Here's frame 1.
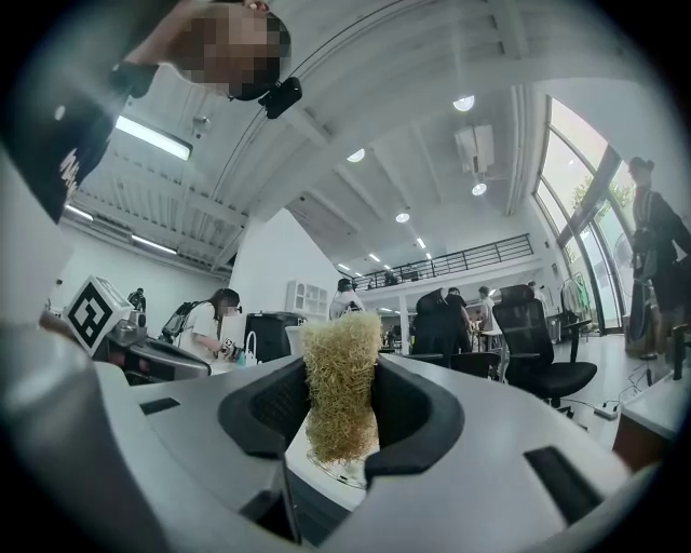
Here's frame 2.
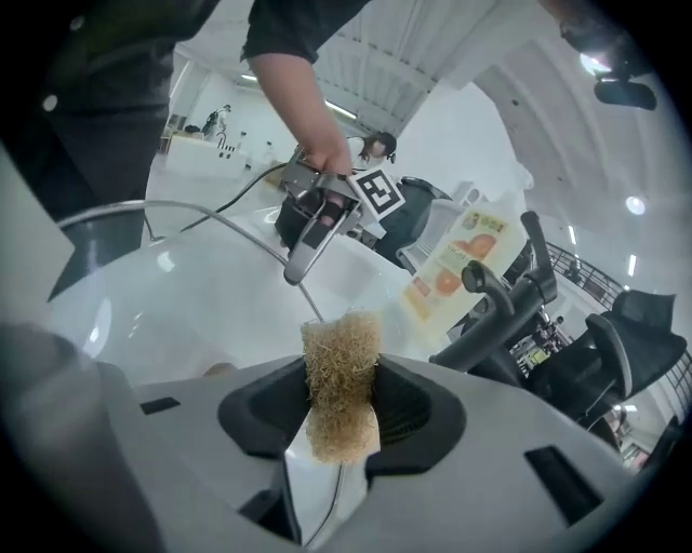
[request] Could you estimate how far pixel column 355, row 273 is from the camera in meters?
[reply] Looking through the camera, pixel column 355, row 273 is about 0.40m away.
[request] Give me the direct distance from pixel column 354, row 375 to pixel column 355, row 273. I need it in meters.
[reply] Pixel column 355, row 273 lies at a distance from pixel column 354, row 375 of about 0.33m.
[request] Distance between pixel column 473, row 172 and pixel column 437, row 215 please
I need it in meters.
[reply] From pixel column 473, row 172 to pixel column 437, row 215 it is 2.28m.
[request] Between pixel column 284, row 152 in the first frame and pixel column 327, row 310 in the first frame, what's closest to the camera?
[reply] Out of pixel column 284, row 152 in the first frame and pixel column 327, row 310 in the first frame, closest to the camera is pixel column 284, row 152 in the first frame.
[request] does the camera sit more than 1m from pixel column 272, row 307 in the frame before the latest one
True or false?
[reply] true
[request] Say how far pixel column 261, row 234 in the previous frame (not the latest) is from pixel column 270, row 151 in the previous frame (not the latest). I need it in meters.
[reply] The actual distance between pixel column 261, row 234 in the previous frame (not the latest) and pixel column 270, row 151 in the previous frame (not the latest) is close to 1.15m.
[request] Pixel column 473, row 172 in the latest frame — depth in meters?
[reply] The distance between the lens and pixel column 473, row 172 in the latest frame is 2.09m.
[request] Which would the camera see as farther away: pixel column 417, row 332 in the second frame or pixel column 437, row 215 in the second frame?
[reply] Between pixel column 417, row 332 in the second frame and pixel column 437, row 215 in the second frame, the greater distance from the camera belongs to pixel column 437, row 215 in the second frame.
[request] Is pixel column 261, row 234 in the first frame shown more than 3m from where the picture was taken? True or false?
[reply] false
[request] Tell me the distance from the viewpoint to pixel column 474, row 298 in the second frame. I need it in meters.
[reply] Along the camera's viewing axis, pixel column 474, row 298 in the second frame is 0.20m out.
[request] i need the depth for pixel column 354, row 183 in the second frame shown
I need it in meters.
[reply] The z-distance from the camera to pixel column 354, row 183 in the second frame shown is 0.18m.
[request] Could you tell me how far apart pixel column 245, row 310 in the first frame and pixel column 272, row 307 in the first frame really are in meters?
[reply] The Euclidean distance from pixel column 245, row 310 in the first frame to pixel column 272, row 307 in the first frame measures 1.18m.
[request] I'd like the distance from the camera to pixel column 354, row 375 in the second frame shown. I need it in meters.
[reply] Pixel column 354, row 375 in the second frame shown is at a depth of 0.08m.
